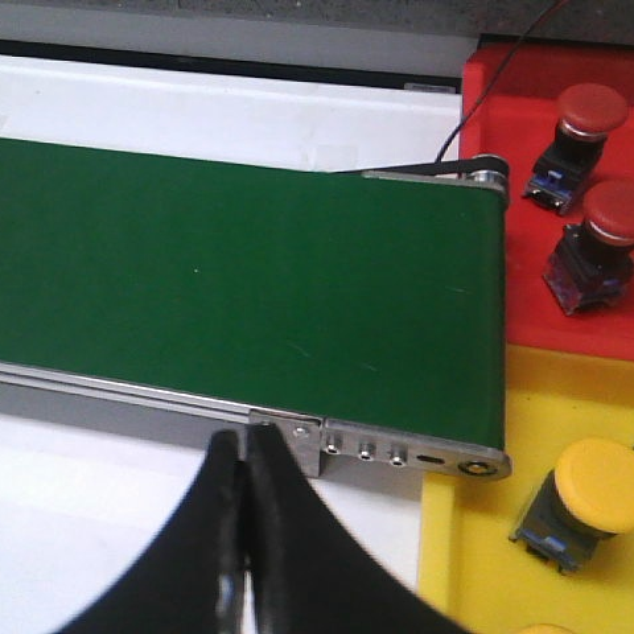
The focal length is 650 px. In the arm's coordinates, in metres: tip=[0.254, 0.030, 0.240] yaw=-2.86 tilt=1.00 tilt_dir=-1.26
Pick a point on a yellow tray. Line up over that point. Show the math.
Yellow tray: pixel (480, 577)
Where the gripper would land: below the picture
Gap right in the picture ~ 0.093 m
Gap up in the picture ~ 0.036 m
Picture right, in the arm's axes = (cos(yaw), sin(yaw)) = (cos(-2.86), sin(-2.86)) = (-0.961, -0.278)
Picture up, in the arm's axes = (-sin(yaw), cos(yaw)) = (0.278, -0.961)
Move = gap right * picture right + gap up * picture up = 0.093 * (-0.961, -0.278) + 0.036 * (0.278, -0.961) = (-0.079, -0.060) m
Goal = tip + move = (0.254, 0.030) + (-0.079, -0.060) = (0.175, -0.030) m
Length of the move = sqrt((-0.079)**2 + (-0.060)**2) = 0.099 m
Already lined up (within 0.02 m)? 0.099 >= 0.02, so no
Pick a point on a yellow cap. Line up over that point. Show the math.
Yellow cap: pixel (606, 485)
Where the gripper would land: below the picture
Gap right in the picture ~ 0.129 m
Gap up in the picture ~ 0.050 m
Picture right, in the arm's axes = (cos(yaw), sin(yaw)) = (cos(-2.86), sin(-2.86)) = (-0.961, -0.278)
Picture up, in the arm's axes = (-sin(yaw), cos(yaw)) = (0.278, -0.961)
Move = gap right * picture right + gap up * picture up = 0.129 * (-0.961, -0.278) + 0.050 * (0.278, -0.961) = (-0.110, -0.084) m
Goal = tip + move = (0.254, 0.030) + (-0.110, -0.084) = (0.144, -0.054) m
Length of the move = sqrt((-0.110)**2 + (-0.084)**2) = 0.138 m
Already lined up (within 0.02 m)? 0.138 >= 0.02, so no
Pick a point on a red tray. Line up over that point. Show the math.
Red tray: pixel (513, 126)
Where the gripper would land: below the picture
Gap right in the picture ~ 0.183 m
Gap up in the picture ~ 0.343 m
Picture right, in the arm's axes = (cos(yaw), sin(yaw)) = (cos(-2.86), sin(-2.86)) = (-0.961, -0.278)
Picture up, in the arm's axes = (-sin(yaw), cos(yaw)) = (0.278, -0.961)
Move = gap right * picture right + gap up * picture up = 0.183 * (-0.961, -0.278) + 0.343 * (0.278, -0.961) = (-0.081, -0.380) m
Goal = tip + move = (0.254, 0.030) + (-0.081, -0.380) = (0.173, -0.350) m
Length of the move = sqrt((-0.081)**2 + (-0.380)**2) = 0.389 m
Already lined up (within 0.02 m)? 0.389 >= 0.02, so no
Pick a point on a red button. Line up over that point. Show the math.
Red button: pixel (595, 108)
Where the gripper would land: below the picture
Gap right in the picture ~ 0.190 m
Gap up in the picture ~ 0.262 m
Picture right, in the arm's axes = (cos(yaw), sin(yaw)) = (cos(-2.86), sin(-2.86)) = (-0.961, -0.278)
Picture up, in the arm's axes = (-sin(yaw), cos(yaw)) = (0.278, -0.961)
Move = gap right * picture right + gap up * picture up = 0.190 * (-0.961, -0.278) + 0.262 * (0.278, -0.961) = (-0.110, -0.305) m
Goal = tip + move = (0.254, 0.030) + (-0.110, -0.305) = (0.144, -0.275) m
Length of the move = sqrt((-0.110)**2 + (-0.305)**2) = 0.324 m
Already lined up (within 0.02 m)? 0.324 >= 0.02, so no
